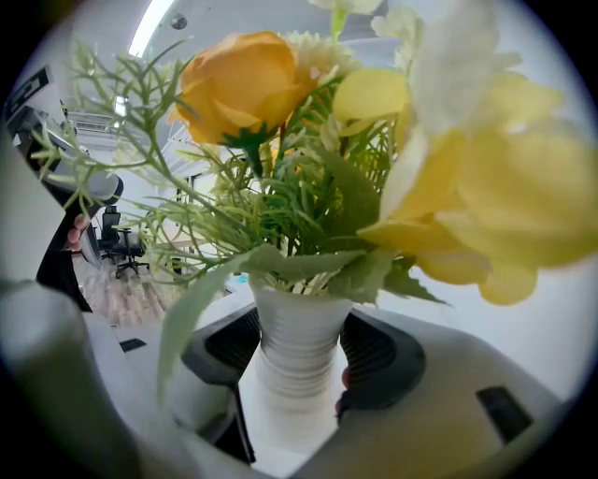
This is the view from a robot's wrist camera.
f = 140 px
please estimate depth for the surface at <232, 280>
(1) 1.65 metres (2) 4.78 metres (3) 2.81 metres (4) 0.97 metres
Answer:
1
